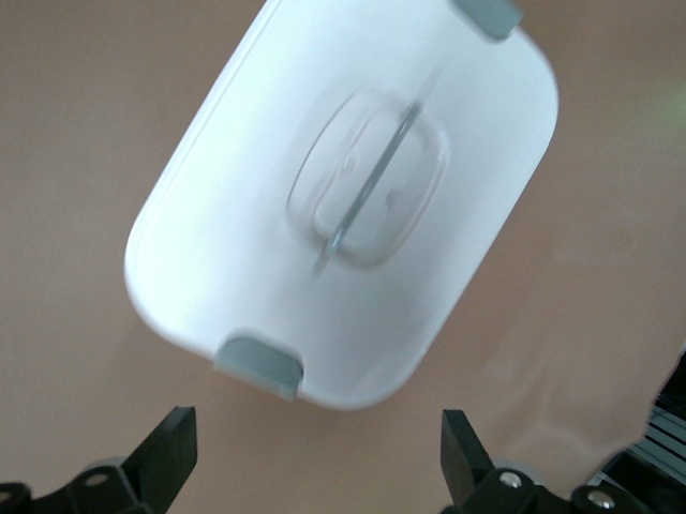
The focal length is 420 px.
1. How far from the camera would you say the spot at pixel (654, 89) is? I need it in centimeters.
around 55.6 centimeters
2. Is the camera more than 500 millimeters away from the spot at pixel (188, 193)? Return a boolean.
false
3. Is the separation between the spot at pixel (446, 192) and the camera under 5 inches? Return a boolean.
false
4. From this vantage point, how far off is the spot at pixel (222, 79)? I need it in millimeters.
around 262 millimeters
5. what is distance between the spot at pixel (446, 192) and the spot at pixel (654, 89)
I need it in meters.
around 0.443 meters
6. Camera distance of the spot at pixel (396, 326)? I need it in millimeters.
around 334 millimeters
